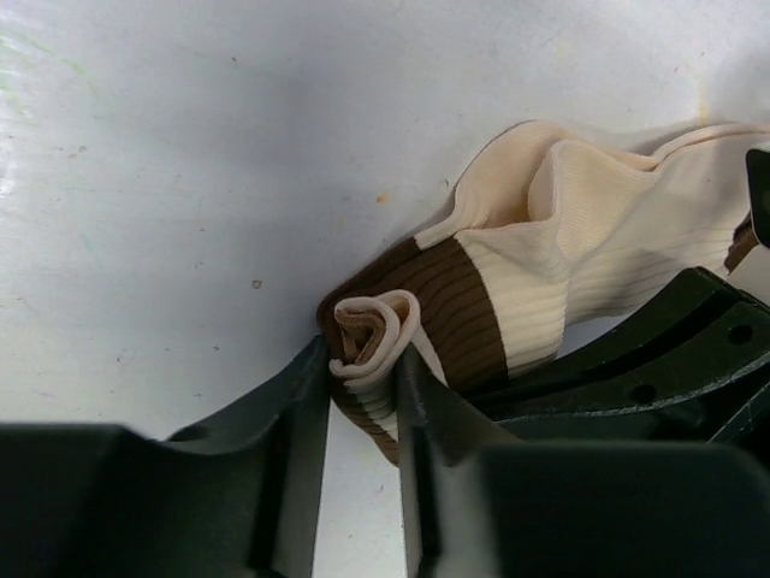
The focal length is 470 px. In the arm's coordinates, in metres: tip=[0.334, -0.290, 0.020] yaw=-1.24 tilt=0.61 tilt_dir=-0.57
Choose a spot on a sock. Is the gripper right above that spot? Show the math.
Sock: pixel (566, 231)
Where the gripper would land: (364, 348)
Gap right in the image ≈ 0.071 m
Gap up in the image ≈ 0.029 m
Image right, in the arm's axes = (cos(yaw), sin(yaw)) = (cos(-1.24), sin(-1.24)) = (0.325, -0.946)
Image up, in the arm's axes = (-sin(yaw), cos(yaw)) = (0.946, 0.325)
Move = gap right × image right + gap up × image up = 0.071 × (0.325, -0.946) + 0.029 × (0.946, 0.325) = (0.051, -0.058) m
New position = tip + move = (0.334, -0.290) + (0.051, -0.058) = (0.385, -0.348) m
Distance to move = √(0.051² + (-0.058)²) = 0.077 m
Lined up (within 0.02 m)? 0.077 ≥ 0.02, so no
